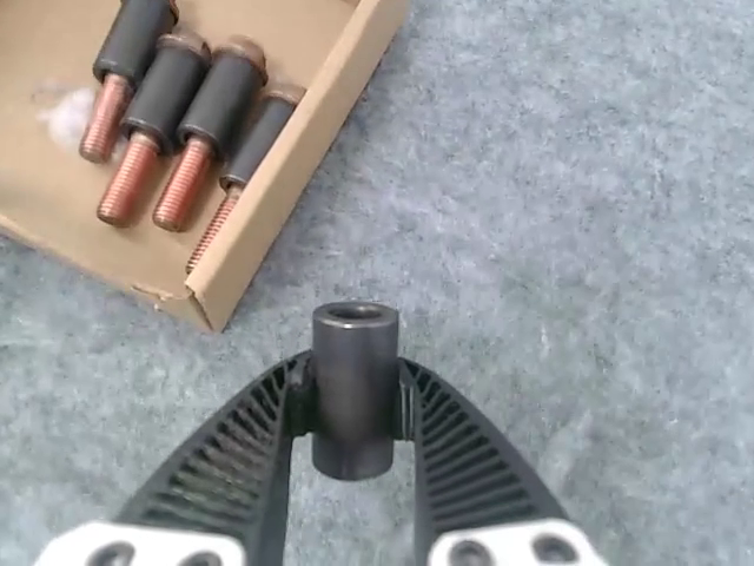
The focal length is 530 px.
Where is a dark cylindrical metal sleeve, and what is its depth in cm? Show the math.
Position in the image: (355, 341)
Opposite edges: (352, 480), (356, 303)
Span in the image = sqrt((356 - 352)**2 + (480 - 303)**2) = 177 px
True span ~ 4.0 cm
Distance = focal length * true span / span in the image = 530 * 4.0 / 177 = 12.0 cm
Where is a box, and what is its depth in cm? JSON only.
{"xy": [55, 50], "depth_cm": 21.1}
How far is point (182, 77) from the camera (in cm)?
18.8
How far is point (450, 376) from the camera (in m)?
0.167
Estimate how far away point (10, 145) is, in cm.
19.0
